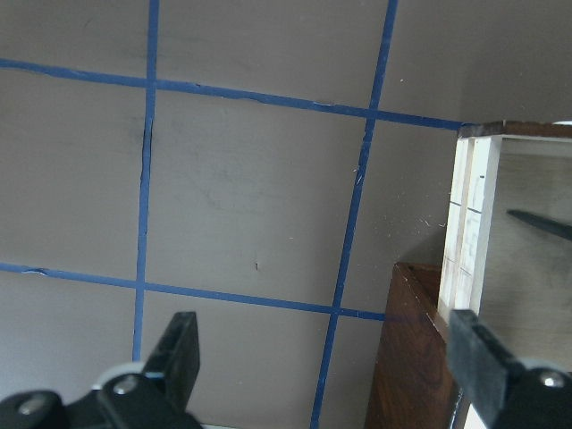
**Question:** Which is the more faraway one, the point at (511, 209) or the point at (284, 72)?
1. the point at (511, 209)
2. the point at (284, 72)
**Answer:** 2.

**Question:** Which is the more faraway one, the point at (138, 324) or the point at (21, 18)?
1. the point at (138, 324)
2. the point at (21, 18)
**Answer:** 1.

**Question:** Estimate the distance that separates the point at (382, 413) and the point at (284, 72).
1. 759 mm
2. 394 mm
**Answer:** 2.

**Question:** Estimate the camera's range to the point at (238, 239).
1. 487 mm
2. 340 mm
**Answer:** 1.

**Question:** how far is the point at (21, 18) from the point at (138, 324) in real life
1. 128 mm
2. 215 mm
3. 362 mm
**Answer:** 3.

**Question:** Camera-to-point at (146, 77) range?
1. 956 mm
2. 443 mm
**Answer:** 2.

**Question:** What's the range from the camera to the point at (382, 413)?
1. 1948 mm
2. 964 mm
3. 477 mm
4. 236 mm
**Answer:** 3.

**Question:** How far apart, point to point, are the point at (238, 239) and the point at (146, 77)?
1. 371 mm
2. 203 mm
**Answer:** 2.

